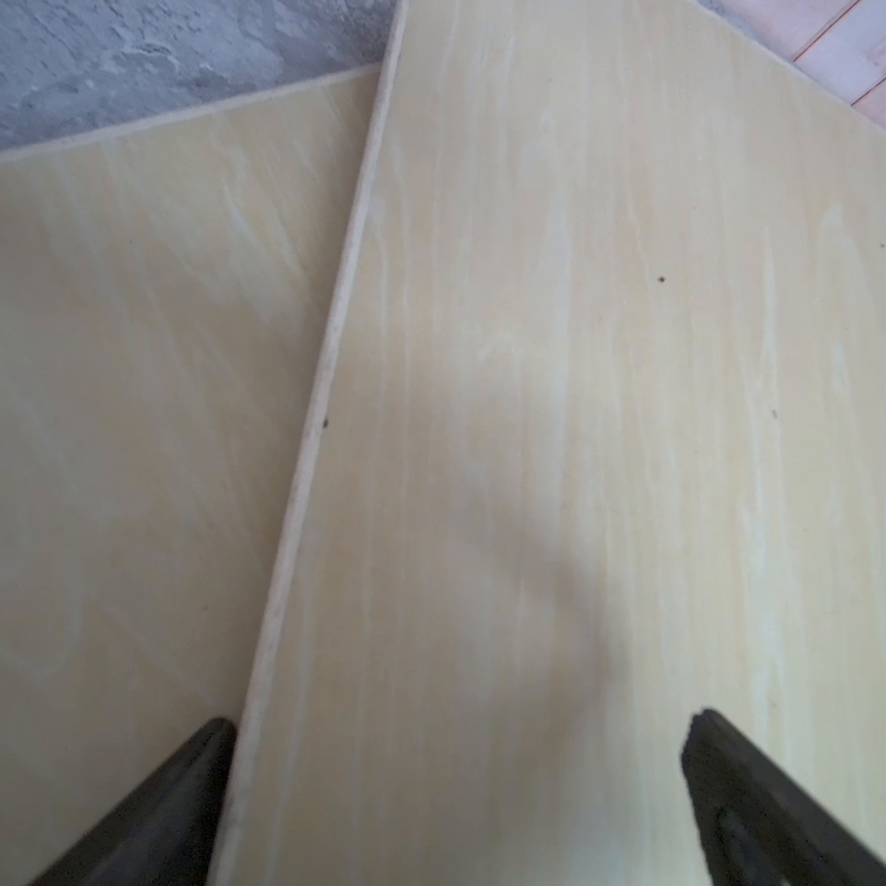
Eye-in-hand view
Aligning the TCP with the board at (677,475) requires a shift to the right.
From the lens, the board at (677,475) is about 5.0 inches away.
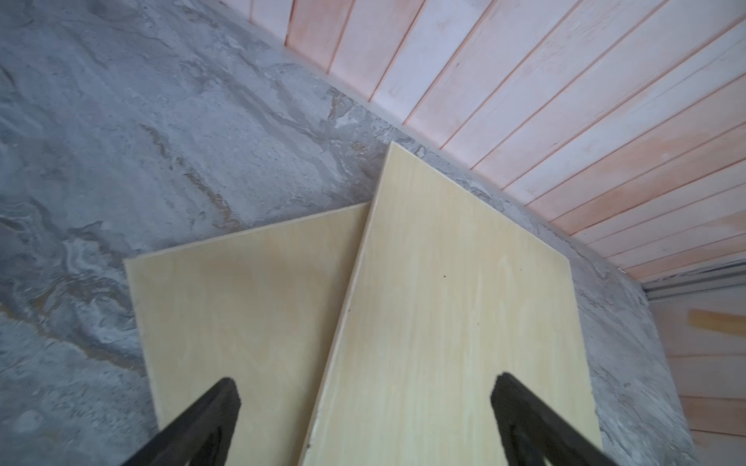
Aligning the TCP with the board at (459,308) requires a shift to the right.
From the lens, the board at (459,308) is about 9.3 inches away.
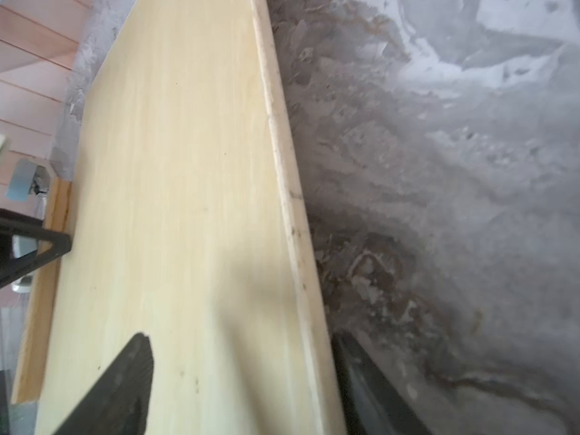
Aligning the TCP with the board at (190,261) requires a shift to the left.
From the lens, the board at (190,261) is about 5.0 inches away.
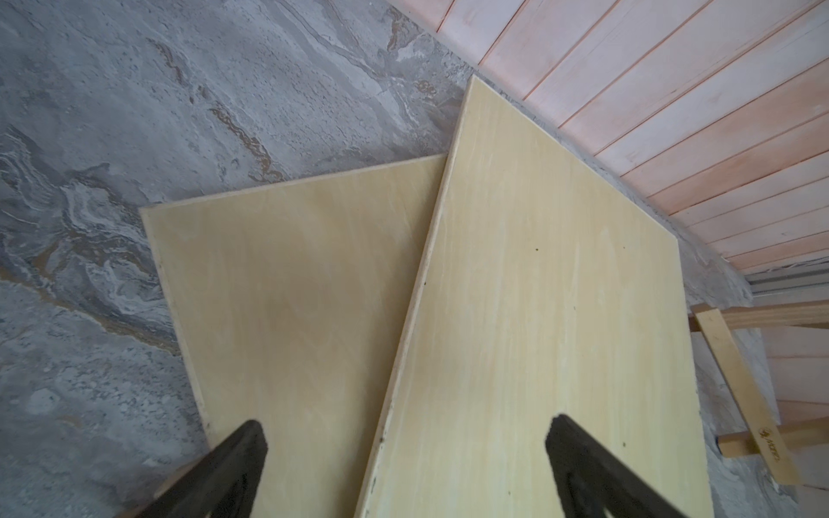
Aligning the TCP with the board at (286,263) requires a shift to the left.
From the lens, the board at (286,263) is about 6.4 inches away.
